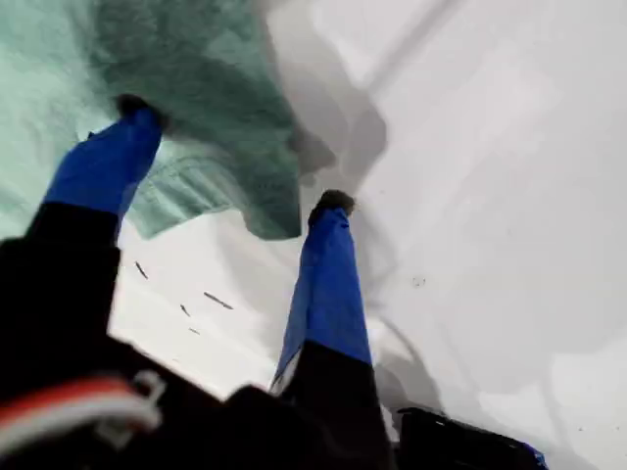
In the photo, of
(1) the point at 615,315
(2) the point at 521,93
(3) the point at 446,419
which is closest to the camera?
(2) the point at 521,93

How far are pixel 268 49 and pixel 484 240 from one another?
90 mm

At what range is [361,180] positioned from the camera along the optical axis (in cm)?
15.2

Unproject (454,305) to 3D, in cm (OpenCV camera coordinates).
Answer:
(5.4, 2.7, 18.2)

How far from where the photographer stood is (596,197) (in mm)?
139

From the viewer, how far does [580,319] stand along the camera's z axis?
0.174 metres

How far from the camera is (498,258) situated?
0.531ft

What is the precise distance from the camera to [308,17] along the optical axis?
0.122 m

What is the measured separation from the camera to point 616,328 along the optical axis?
0.173m

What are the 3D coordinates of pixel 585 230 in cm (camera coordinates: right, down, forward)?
(8.4, -0.1, 14.7)

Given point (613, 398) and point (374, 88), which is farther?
point (613, 398)

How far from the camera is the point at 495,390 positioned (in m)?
0.213

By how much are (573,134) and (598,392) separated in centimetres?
12.6

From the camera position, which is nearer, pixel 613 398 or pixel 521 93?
pixel 521 93

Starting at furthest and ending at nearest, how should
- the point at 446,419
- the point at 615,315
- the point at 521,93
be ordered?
the point at 446,419 → the point at 615,315 → the point at 521,93

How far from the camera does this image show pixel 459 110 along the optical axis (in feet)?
0.425

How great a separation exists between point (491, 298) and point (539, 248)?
2.8cm

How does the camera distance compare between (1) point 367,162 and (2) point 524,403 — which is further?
(2) point 524,403

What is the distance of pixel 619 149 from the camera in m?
0.128

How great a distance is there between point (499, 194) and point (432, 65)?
46 millimetres

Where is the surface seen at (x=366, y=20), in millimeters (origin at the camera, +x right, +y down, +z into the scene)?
(14, -53, 119)

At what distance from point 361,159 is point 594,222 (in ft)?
0.235

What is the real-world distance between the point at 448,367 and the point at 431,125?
0.119m
